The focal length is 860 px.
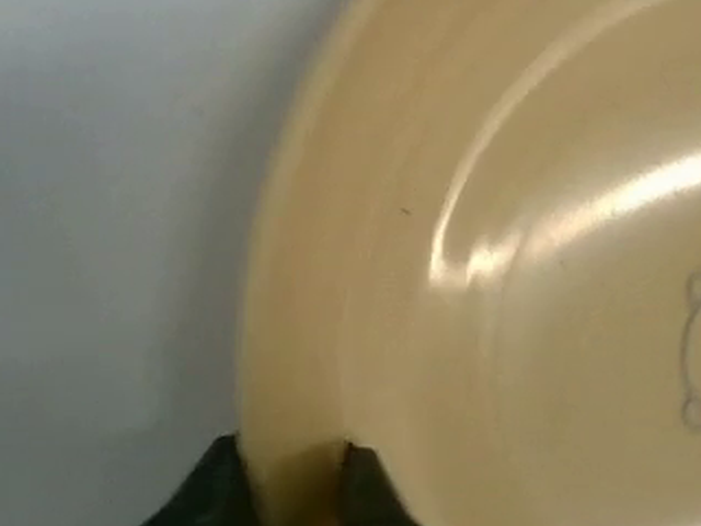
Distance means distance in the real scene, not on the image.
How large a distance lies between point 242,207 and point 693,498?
0.093 meters

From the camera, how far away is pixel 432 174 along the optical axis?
142mm

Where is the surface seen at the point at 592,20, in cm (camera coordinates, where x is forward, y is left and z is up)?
(14.3, -3.9, 3.9)

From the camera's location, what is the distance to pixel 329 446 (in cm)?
13.9

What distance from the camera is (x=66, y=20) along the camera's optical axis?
0.460ft

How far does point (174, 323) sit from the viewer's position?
0.473ft

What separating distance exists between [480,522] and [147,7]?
101mm

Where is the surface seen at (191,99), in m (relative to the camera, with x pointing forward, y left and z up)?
(0.143, 0.026, 0.026)

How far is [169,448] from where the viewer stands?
0.146 m

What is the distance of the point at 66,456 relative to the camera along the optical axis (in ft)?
0.472

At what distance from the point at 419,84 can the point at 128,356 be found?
0.215 feet

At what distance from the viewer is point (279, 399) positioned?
13.9 centimetres

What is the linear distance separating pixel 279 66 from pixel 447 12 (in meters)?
0.028

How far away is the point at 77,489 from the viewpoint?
14.4cm

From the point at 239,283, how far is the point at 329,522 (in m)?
0.042

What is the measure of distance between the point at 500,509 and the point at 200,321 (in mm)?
61

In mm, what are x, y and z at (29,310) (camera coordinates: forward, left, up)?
(142, 53, -8)

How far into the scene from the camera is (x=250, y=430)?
138 mm
